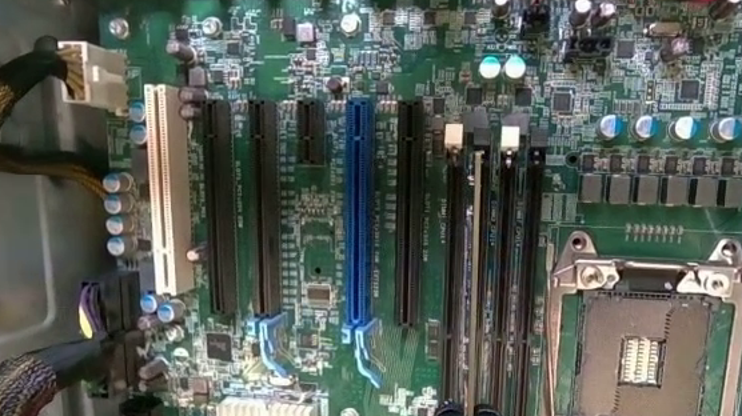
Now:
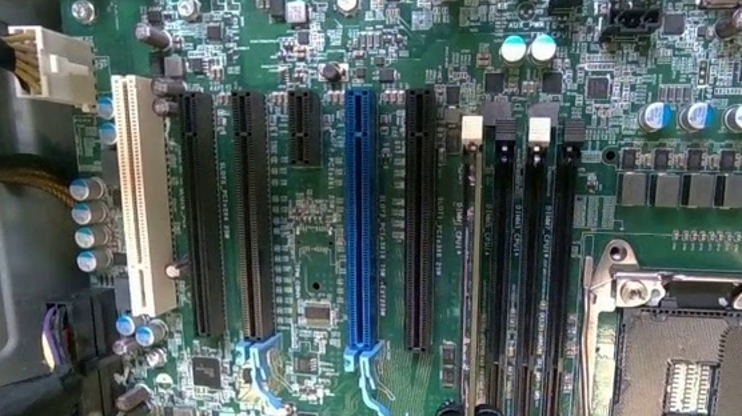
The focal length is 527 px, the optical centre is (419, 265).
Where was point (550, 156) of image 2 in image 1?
[520, 159]
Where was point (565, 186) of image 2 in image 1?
[533, 184]
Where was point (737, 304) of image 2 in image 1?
[679, 288]
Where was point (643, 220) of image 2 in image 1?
[600, 215]
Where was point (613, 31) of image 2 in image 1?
[573, 54]
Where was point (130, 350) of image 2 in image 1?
[151, 326]
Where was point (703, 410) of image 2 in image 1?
[652, 380]
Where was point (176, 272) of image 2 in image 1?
[196, 256]
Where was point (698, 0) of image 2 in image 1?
[645, 30]
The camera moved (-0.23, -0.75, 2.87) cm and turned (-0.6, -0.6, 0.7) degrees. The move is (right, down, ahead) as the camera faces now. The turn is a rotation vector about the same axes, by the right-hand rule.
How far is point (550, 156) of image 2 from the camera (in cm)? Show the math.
Same point in image 1: (520, 159)
Lens distortion: small
With the camera's turn undone = (520, 159) rotated by (0.6, 0.6, -0.7) degrees = (525, 152)
Parallax in x = 525 - 550 = -25 px
Pixels from centre = 525 - 419 = 106 px
Depth = (focal length * move right - pixels from centre * move ahead) / parallax = (527 * (-0.23) - 106 * 2.87) / (-25) = (-121.21 - 304.22) / (-25) = -425.43 / (-25) = 17.0 cm
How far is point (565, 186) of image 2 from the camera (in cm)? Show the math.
Same point in image 1: (533, 184)
Lens distortion: small
With the camera's turn undone = (533, 184) rotated by (0.6, 0.6, -0.7) degrees = (538, 177)
Parallax in x = 538 - 565 = -27 px
Pixels from centre = 538 - 419 = 119 px
Depth = (focal length * move right - pixels from centre * move ahead) / parallax = (527 * (-0.23) - 119 * 2.87) / (-27) = (-121.21 - 341.53) / (-27) = -462.74 / (-27) = 17.1 cm
